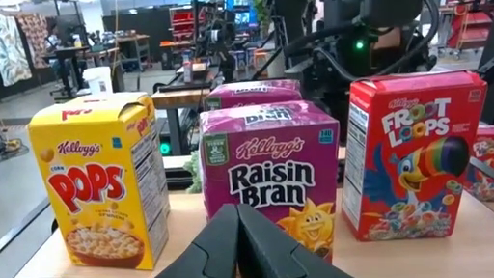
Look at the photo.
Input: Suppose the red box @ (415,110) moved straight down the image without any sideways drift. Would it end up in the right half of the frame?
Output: yes
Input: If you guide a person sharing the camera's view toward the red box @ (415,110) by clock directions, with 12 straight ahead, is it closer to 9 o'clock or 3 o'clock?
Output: 3 o'clock
